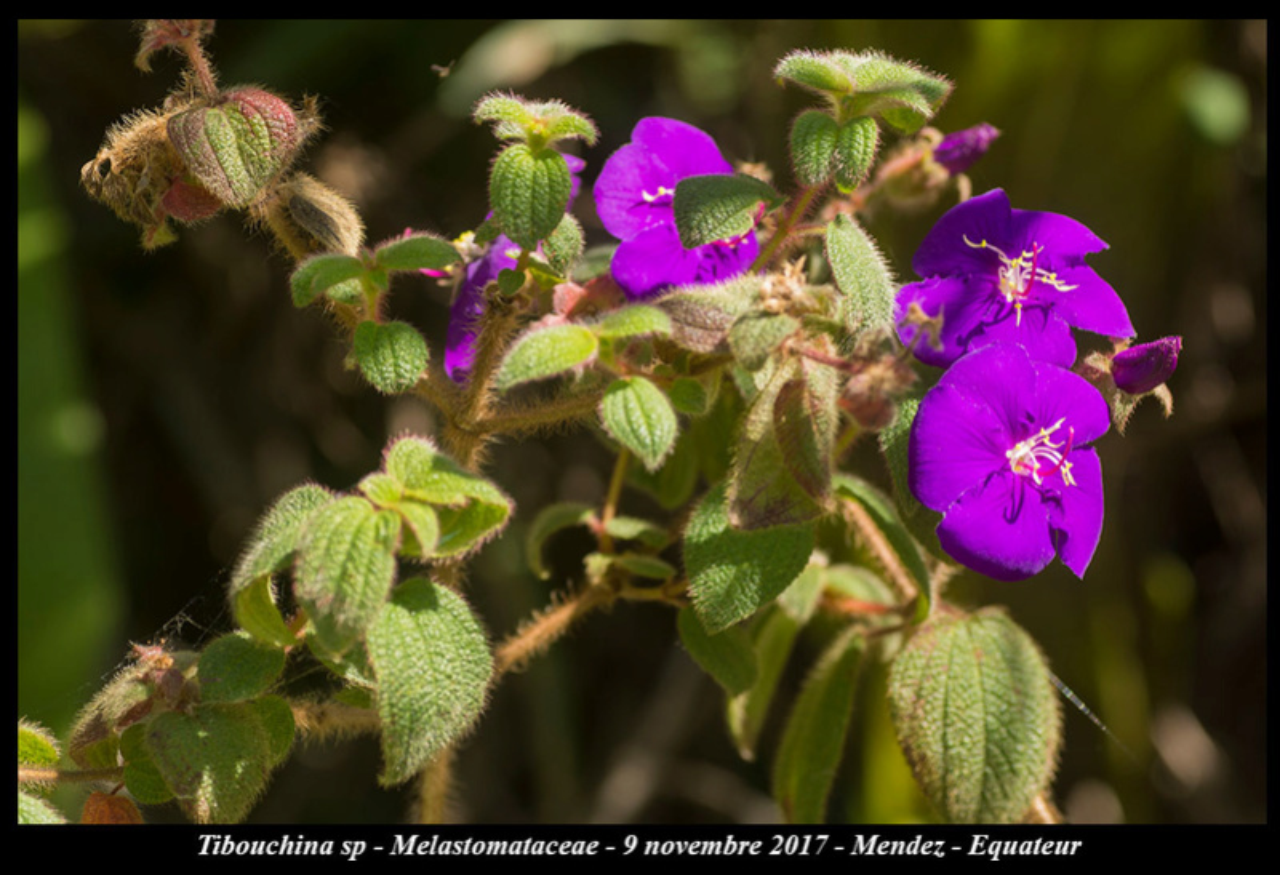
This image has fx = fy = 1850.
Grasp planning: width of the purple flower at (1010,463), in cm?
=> 3.5 centimetres
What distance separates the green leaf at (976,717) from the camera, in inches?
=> 11.6 inches
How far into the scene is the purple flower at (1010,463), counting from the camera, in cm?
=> 28.3 centimetres
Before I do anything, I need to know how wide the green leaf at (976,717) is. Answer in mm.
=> 26 millimetres
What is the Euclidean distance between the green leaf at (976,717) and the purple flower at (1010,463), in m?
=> 0.043 metres
